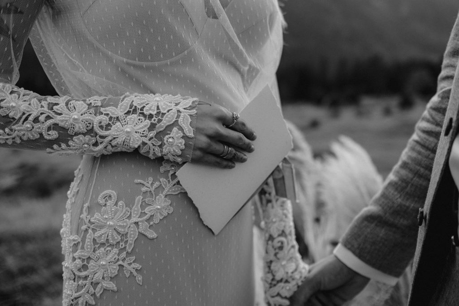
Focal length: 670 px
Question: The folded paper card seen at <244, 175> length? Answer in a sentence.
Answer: It measures roughly 155mm.

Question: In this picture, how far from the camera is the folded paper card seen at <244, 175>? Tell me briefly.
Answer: About 784mm.

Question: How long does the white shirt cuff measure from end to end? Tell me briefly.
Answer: Approximately 93mm.

